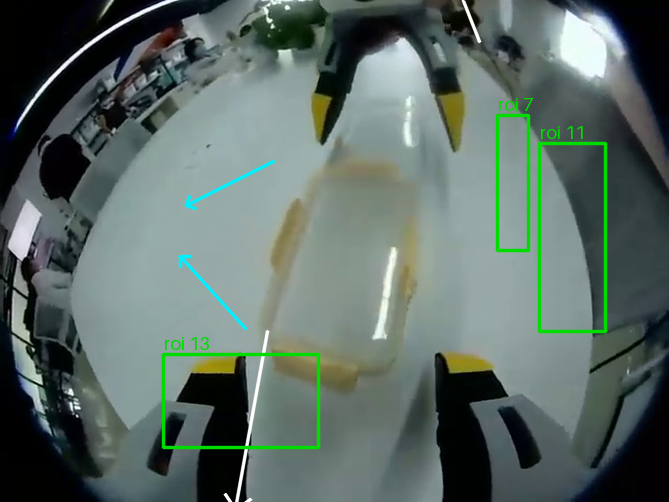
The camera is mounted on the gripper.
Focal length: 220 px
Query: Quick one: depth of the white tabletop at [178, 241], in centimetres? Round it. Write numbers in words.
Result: Twenty-three centimetres.
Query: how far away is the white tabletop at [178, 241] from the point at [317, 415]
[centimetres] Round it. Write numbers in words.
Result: Twenty-six centimetres.
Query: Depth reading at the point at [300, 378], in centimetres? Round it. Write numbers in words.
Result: Fifteen centimetres.
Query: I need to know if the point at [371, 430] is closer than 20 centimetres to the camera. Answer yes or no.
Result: Yes.
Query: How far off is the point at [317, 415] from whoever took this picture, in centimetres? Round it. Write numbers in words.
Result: Thirteen centimetres.
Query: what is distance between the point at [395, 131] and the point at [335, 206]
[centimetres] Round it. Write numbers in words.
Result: Fourteen centimetres.
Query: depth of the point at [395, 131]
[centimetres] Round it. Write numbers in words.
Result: Twenty-five centimetres.
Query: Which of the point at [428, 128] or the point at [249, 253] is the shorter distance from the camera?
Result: The point at [249, 253].
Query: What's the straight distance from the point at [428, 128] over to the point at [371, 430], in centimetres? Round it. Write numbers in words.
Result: Thirty-three centimetres.
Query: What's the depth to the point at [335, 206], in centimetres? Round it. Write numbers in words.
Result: Twenty-one centimetres.
